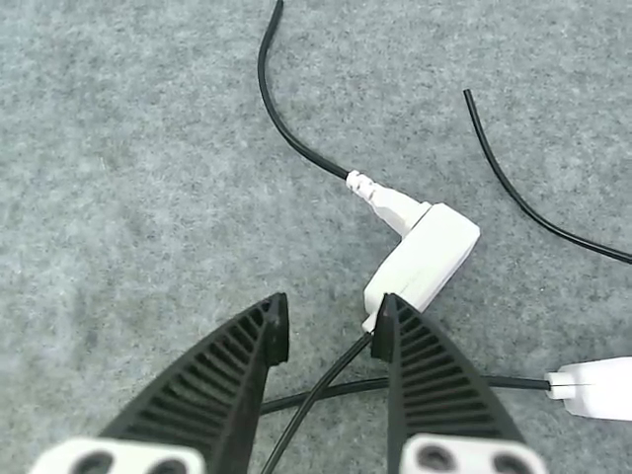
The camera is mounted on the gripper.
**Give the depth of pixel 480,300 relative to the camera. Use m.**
0.187 metres.

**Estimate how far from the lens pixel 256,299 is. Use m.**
0.184 metres.

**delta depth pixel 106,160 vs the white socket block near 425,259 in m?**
0.043 metres.

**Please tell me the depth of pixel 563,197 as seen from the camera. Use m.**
0.205 metres.

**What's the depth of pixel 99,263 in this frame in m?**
0.189 metres.

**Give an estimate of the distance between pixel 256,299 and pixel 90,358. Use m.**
0.068 metres.

